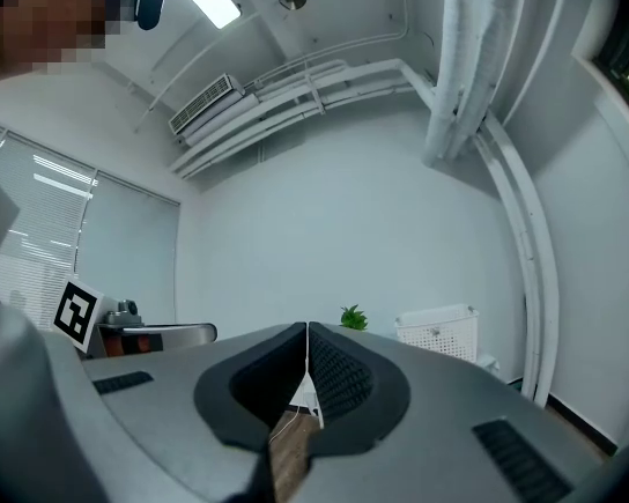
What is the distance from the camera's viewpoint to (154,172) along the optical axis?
1.482m

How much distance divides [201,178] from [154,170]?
0.739 meters

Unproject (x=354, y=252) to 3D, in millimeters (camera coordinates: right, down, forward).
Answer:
(308, 11, 1335)

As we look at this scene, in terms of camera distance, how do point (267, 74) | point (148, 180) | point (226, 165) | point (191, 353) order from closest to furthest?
1. point (191, 353)
2. point (267, 74)
3. point (148, 180)
4. point (226, 165)

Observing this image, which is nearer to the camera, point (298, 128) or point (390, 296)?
point (390, 296)

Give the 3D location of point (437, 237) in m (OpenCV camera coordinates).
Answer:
(0.906, -0.086, 1.141)

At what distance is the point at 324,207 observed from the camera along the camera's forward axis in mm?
1469

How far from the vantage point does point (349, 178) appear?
1.424m

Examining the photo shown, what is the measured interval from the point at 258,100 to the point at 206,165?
1048 mm

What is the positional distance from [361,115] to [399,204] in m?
1.074

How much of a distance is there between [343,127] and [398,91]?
63.1 cm

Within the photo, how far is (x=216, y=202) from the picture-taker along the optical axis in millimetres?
1978

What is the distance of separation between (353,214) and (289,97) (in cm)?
118.1

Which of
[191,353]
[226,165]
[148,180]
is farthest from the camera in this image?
[226,165]

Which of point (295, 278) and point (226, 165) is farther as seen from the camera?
point (226, 165)

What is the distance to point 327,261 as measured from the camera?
1394 mm

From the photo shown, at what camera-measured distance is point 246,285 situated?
1.625 metres

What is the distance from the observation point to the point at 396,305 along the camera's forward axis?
46.64 inches

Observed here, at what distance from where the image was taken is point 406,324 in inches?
30.95

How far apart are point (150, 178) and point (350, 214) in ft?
7.396

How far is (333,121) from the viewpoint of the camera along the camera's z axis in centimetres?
156.6

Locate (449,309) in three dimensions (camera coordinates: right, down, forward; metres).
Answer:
(0.702, 0.315, 0.780)

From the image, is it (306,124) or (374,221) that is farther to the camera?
(306,124)
